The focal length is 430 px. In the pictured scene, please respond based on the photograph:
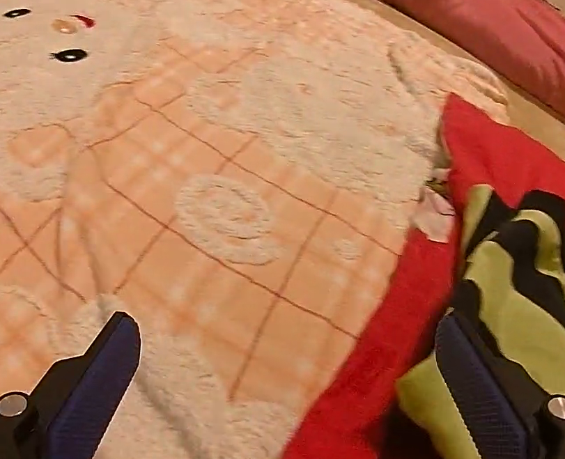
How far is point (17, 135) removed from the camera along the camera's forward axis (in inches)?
9.88

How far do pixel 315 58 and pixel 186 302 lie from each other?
1.142ft

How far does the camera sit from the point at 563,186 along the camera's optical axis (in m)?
0.41

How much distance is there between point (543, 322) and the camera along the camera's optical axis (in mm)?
216

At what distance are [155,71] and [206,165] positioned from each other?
0.13m

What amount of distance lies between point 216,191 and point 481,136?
10.50 inches

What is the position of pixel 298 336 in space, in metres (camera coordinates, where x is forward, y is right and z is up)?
(0.218, 0.008, -0.056)

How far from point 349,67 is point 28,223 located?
38.6 centimetres

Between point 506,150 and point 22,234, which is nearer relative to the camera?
point 22,234

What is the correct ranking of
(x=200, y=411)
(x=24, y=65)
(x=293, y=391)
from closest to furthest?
1. (x=200, y=411)
2. (x=293, y=391)
3. (x=24, y=65)

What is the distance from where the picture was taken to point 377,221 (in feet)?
0.98

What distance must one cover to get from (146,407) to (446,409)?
125 millimetres

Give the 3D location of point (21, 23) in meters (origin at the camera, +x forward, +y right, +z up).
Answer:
(0.346, -0.272, 0.209)

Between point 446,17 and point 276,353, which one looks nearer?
point 276,353

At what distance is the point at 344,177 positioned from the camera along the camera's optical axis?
1.059ft

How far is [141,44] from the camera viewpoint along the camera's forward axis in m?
0.37

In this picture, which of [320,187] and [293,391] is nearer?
[293,391]

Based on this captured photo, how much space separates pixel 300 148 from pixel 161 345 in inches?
7.65

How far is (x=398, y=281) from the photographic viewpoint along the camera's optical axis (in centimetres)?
25.1

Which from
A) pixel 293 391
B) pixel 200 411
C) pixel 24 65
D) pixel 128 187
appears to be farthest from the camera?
pixel 24 65

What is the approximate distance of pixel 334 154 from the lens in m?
0.34

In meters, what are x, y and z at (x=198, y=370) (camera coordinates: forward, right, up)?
(0.190, -0.039, -0.066)

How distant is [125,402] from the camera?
0.17 meters
